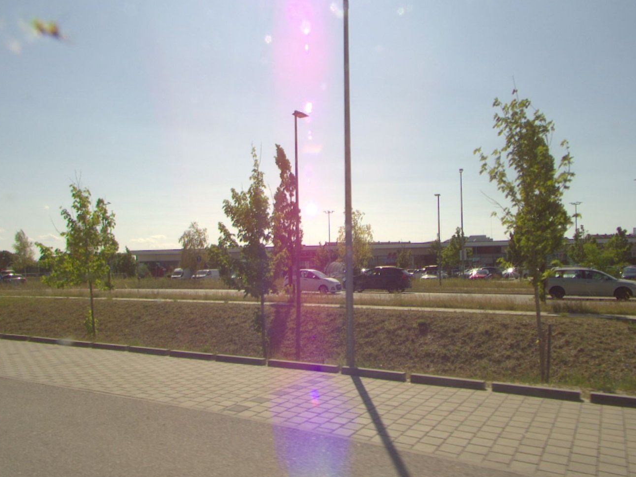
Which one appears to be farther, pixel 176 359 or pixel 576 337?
pixel 576 337

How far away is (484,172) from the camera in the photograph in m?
10.7

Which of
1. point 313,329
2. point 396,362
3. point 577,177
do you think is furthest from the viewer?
point 313,329

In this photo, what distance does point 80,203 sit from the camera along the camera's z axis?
54.2 feet

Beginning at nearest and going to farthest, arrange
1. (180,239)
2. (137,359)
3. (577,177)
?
(137,359) < (577,177) < (180,239)

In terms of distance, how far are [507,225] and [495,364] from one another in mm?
3983

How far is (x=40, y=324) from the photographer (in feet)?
67.5

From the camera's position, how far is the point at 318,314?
54.7ft

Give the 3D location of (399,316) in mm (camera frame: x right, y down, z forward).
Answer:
(2613, 2400, 15317)

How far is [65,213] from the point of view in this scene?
626 inches

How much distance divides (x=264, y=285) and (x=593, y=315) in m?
10.7

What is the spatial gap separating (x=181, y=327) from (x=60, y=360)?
9.76 meters

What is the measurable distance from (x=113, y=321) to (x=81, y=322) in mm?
1578

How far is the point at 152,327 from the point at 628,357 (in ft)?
51.1

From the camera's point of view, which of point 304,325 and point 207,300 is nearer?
point 304,325

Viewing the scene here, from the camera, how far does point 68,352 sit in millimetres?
9254

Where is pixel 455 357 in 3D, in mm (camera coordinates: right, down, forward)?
(3705, 3075, 12866)

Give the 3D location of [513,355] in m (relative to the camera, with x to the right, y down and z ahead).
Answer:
(4.99, 2.88, 12.27)

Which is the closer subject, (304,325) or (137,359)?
(137,359)

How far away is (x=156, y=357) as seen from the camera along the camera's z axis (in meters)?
8.78

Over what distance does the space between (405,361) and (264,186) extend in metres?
6.19

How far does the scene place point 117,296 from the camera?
26.3 metres

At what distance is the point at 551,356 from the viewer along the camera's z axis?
404 inches
